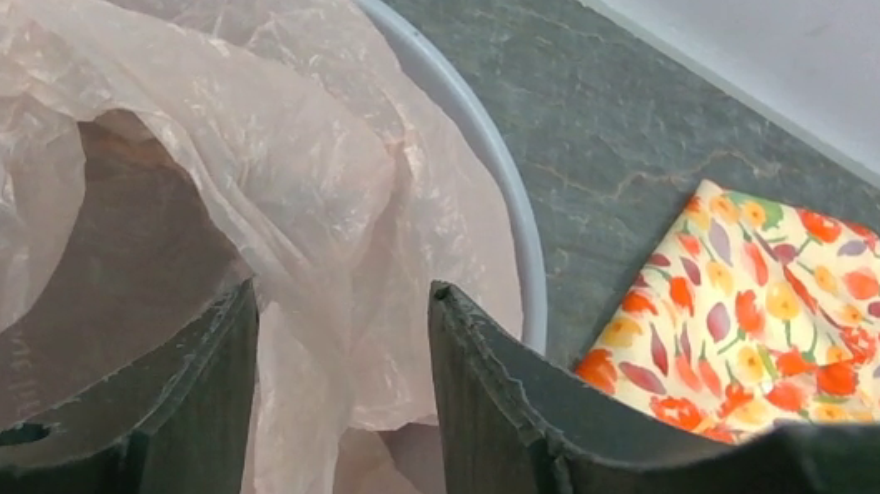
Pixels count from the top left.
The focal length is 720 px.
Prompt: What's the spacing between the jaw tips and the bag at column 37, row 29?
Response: around 11.2 cm

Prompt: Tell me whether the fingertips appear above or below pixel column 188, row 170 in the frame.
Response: below

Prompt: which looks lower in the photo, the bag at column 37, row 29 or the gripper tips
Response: the gripper tips

